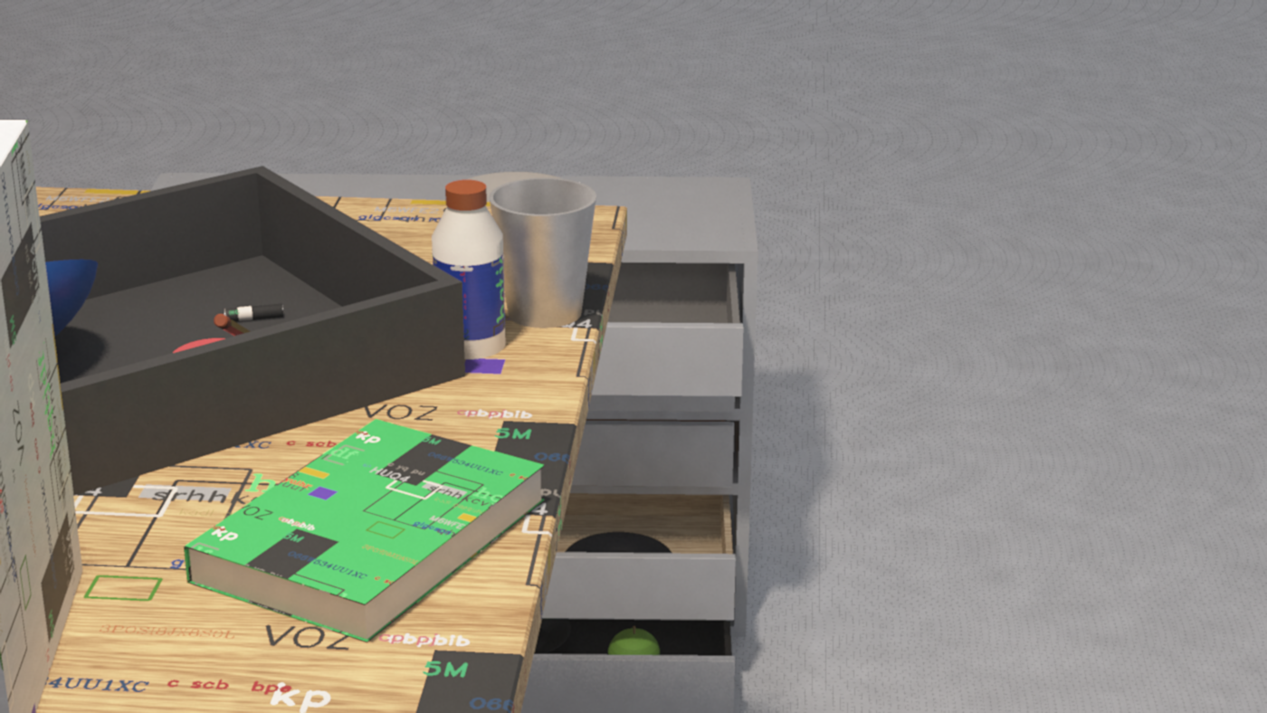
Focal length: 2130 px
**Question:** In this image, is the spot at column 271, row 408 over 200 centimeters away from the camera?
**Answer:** No.

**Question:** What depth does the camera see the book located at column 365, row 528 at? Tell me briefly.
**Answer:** The book located at column 365, row 528 sits about 129 centimeters away.

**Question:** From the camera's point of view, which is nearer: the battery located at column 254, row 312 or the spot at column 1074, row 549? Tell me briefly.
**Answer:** That's the battery located at column 254, row 312.

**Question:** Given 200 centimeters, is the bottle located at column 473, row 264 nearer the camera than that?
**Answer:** Yes.

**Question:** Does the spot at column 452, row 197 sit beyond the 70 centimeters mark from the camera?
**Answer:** Yes.

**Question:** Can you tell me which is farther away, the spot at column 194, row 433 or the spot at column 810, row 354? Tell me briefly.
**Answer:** The spot at column 810, row 354.

